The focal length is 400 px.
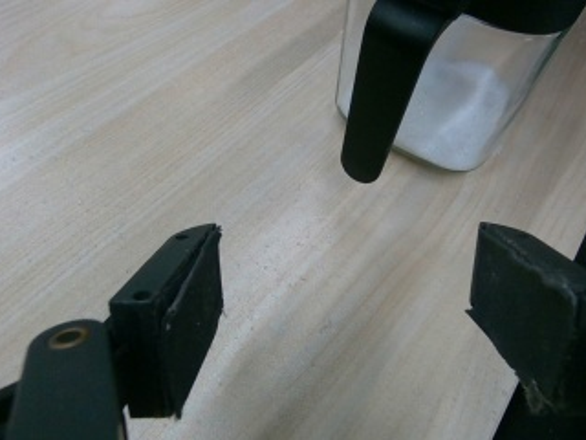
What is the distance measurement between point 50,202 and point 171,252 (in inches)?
4.01

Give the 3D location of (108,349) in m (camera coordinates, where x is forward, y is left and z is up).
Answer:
(0.063, 0.028, -0.020)

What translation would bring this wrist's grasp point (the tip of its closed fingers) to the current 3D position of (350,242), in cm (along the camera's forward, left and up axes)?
(3.7, -0.5, -0.1)

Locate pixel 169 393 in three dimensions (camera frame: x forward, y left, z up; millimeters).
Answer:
(68, 21, -29)

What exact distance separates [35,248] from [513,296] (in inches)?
6.07

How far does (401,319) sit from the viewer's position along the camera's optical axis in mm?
134

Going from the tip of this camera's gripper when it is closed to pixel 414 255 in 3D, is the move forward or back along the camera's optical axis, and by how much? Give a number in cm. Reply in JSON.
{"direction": "forward", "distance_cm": 3.4}

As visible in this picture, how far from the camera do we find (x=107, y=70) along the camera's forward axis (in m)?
0.199

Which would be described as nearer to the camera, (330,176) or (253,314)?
(253,314)

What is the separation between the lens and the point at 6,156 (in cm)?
17.0

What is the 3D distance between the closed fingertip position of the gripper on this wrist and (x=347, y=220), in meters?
0.043

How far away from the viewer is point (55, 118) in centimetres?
18.1

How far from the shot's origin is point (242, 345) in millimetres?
130

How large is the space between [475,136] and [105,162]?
0.487 ft

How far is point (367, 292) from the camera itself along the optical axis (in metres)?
0.139

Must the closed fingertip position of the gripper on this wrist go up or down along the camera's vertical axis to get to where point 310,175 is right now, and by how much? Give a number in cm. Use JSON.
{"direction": "up", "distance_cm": 2.6}

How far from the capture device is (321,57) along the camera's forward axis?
0.677ft

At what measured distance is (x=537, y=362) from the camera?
0.071m

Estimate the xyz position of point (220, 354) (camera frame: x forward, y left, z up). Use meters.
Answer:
(0.129, 0.023, -0.043)

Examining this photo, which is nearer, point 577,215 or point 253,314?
point 253,314

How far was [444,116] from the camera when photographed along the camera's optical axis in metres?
0.142

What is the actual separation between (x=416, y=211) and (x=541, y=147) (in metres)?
0.074

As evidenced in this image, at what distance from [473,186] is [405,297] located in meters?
0.061

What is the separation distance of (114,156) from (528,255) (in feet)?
0.515

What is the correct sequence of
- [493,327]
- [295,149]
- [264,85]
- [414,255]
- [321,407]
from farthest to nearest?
[264,85]
[295,149]
[414,255]
[321,407]
[493,327]

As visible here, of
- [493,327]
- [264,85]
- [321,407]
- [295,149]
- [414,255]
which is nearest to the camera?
[493,327]

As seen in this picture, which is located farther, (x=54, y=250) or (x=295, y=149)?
(x=295, y=149)
